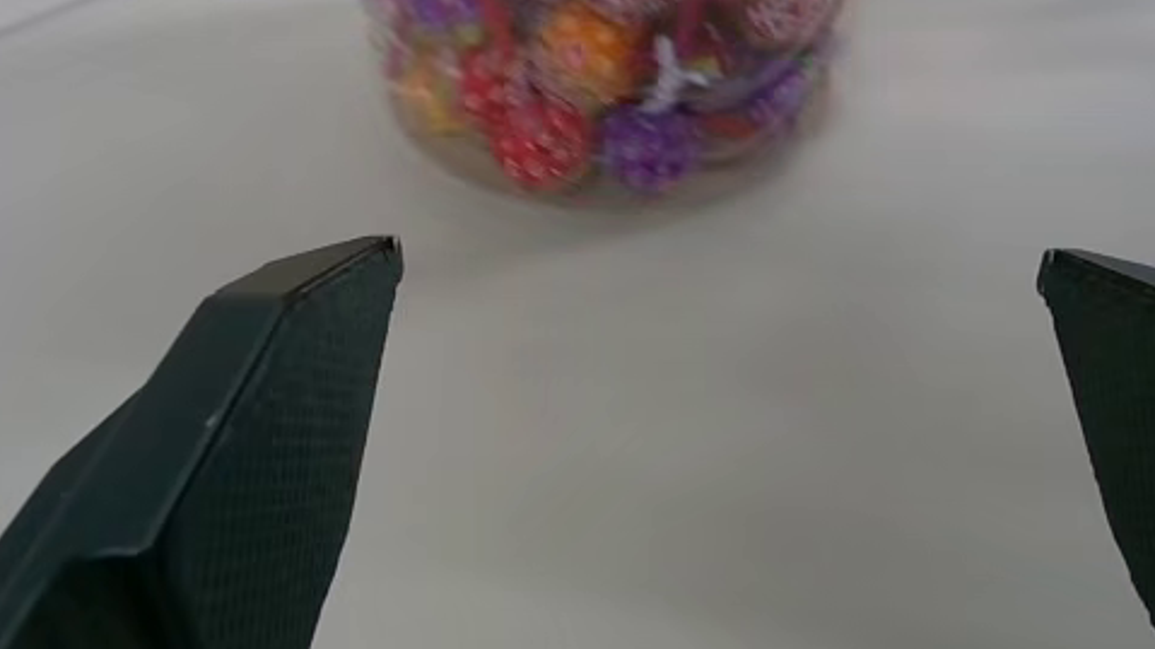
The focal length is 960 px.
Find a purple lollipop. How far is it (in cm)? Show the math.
Pixel: (649, 153)
Opposite edges: (604, 150), (698, 150)
Size in the image = 698 - 604 = 94 px
Real size ≈ 2.1 cm
Depth = focal length × real size / size in the image = 960 × 2.1 / 94 = 21.4 cm
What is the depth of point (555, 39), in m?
0.20
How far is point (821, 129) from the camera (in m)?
0.24
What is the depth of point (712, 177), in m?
0.22
